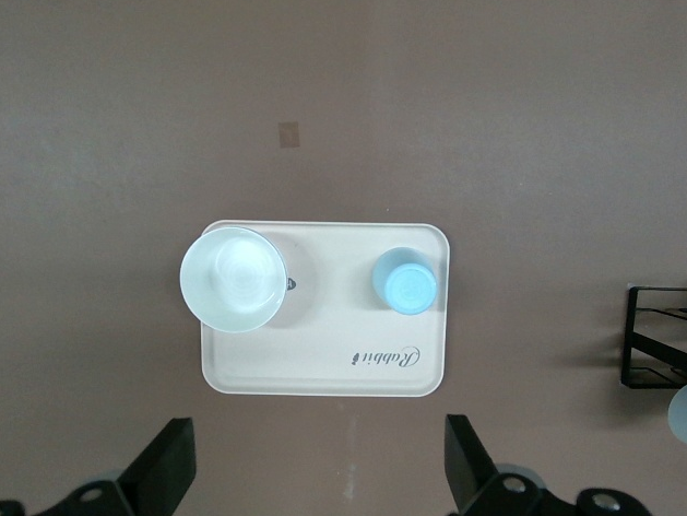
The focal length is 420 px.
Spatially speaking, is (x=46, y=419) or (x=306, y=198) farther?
(x=46, y=419)

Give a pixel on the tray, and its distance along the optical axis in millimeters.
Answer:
(324,370), 544 millimeters

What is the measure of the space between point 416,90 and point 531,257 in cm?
24.9

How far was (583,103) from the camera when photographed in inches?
19.83

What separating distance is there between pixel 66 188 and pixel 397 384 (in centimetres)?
48.1

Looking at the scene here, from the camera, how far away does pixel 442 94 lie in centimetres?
50.5

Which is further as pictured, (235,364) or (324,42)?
(235,364)

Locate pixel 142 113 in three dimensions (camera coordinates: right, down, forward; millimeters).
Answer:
(-242, -174, 512)

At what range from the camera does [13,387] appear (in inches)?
21.72

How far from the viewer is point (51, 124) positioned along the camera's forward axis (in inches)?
20.25

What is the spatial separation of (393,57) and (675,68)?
33.5 cm

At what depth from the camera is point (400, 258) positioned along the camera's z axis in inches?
18.78

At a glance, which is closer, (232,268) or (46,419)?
(232,268)

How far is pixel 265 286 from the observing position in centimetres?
51.4

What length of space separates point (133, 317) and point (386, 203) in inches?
13.80

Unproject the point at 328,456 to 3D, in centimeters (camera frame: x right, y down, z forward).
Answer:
(-2.0, 26.4, 55.7)

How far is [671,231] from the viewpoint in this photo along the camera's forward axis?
520 mm

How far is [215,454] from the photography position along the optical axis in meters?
0.558
